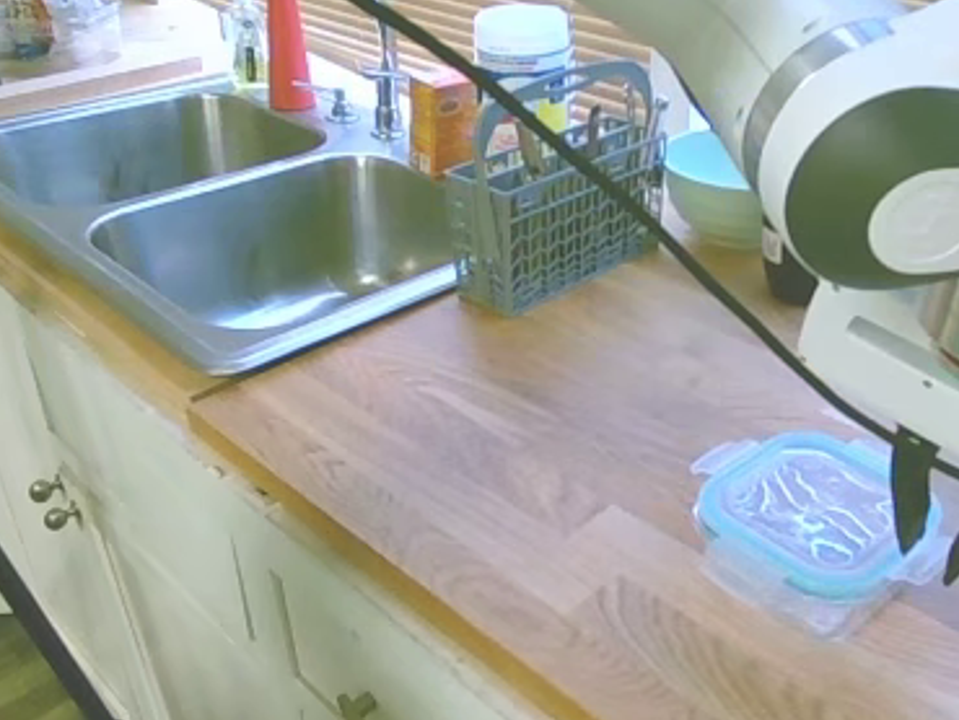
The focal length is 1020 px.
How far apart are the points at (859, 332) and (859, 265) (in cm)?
16.0
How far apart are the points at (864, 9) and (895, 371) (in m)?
0.199
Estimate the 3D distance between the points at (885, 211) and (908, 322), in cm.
15.6
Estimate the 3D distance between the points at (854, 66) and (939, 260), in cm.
7.7
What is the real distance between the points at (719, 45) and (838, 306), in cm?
16.2
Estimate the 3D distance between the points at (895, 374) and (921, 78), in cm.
20.7
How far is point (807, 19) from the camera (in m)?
0.393
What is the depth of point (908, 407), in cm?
52.2
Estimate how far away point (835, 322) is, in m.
0.532
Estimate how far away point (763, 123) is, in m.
0.384
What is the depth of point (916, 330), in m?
0.497
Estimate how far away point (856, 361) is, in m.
0.534
